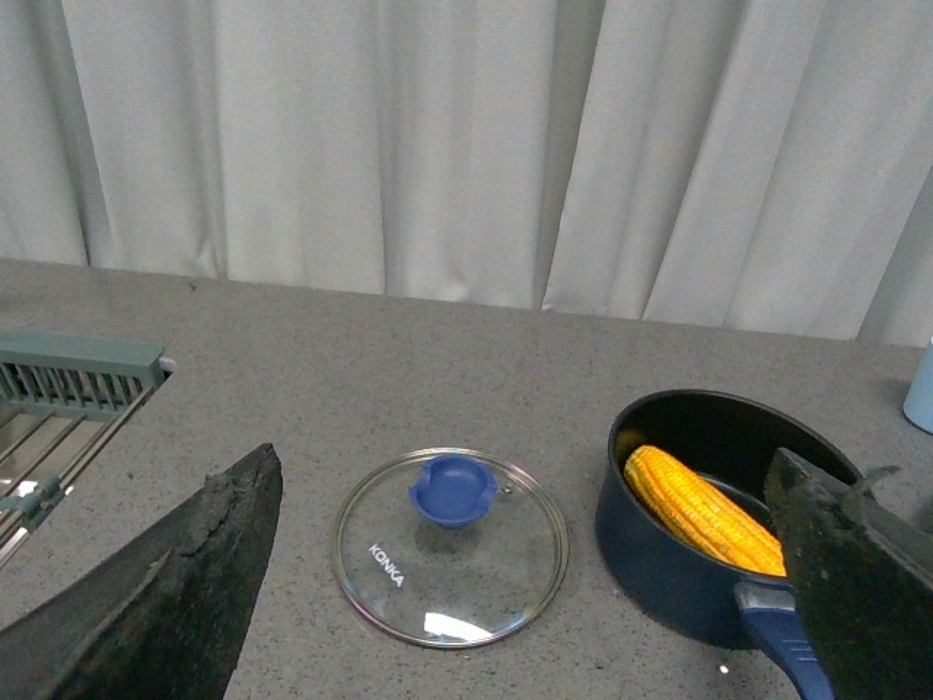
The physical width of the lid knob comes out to 5.5 cm.
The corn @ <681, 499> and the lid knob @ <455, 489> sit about 15.4 cm from each other.
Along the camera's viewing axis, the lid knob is 40.9 cm out.
